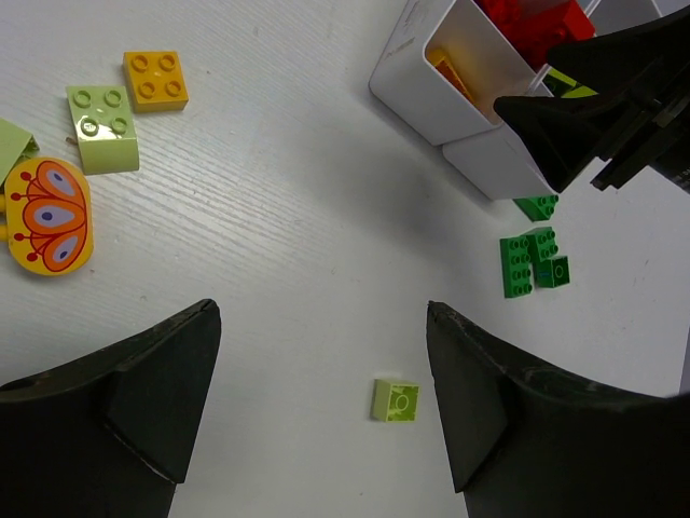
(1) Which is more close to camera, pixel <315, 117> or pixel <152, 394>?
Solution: Comparing pixel <315, 117> and pixel <152, 394>, the smaller distance from the camera belongs to pixel <152, 394>.
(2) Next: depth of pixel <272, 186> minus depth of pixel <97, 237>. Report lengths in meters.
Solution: In this image, pixel <272, 186> is behind pixel <97, 237> by roughly 0.058 meters.
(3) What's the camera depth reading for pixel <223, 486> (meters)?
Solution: In camera coordinates, pixel <223, 486> has a depth of 0.301 meters.
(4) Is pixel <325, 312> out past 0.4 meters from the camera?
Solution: nope
